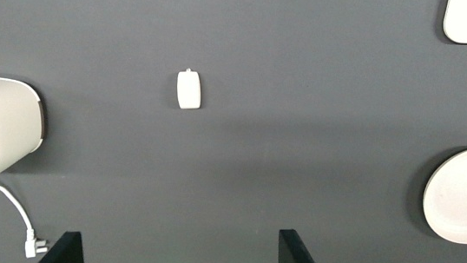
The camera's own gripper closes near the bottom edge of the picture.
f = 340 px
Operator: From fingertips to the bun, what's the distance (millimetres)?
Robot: About 419 mm.
